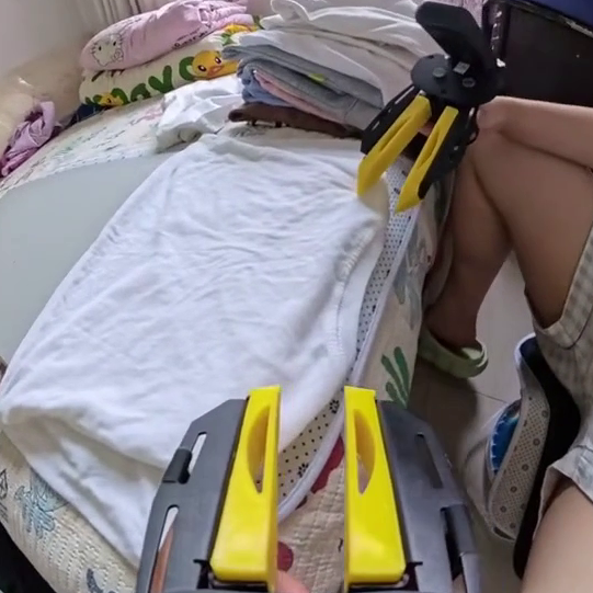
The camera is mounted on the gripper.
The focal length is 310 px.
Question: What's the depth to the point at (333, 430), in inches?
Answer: ~8.2 inches

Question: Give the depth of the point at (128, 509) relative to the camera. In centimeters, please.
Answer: ~16.3 centimeters

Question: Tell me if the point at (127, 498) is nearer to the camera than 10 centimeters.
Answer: no

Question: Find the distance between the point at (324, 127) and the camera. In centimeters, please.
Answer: ~53.9 centimeters

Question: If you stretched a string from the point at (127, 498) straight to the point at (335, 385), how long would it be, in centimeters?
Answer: ~18.1 centimeters

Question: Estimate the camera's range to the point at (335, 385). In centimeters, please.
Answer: ~22.8 centimeters

